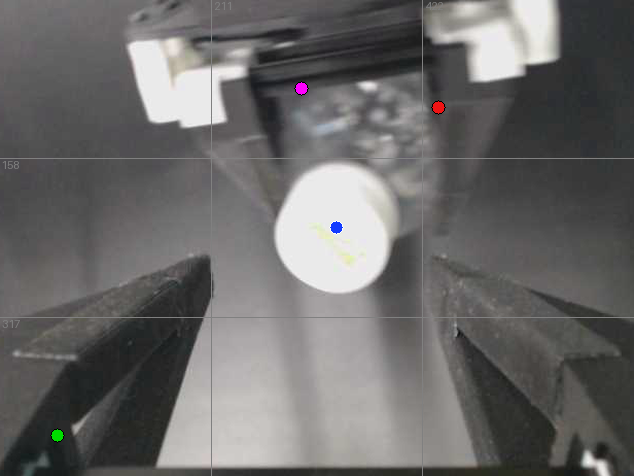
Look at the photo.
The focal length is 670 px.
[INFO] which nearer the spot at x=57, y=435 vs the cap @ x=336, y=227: The spot at x=57, y=435
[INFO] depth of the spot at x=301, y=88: 0.251 m
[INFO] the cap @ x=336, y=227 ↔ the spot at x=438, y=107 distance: 0.085 m
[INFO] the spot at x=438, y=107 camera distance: 0.243 m
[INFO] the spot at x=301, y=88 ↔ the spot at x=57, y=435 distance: 0.188 m
